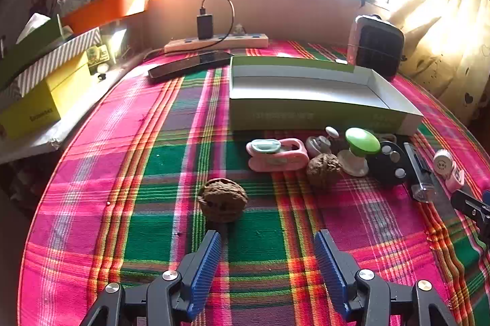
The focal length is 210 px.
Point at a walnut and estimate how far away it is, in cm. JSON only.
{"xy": [222, 199], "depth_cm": 12.1}
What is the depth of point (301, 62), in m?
0.278
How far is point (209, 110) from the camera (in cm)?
22.6
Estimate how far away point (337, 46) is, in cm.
54.9
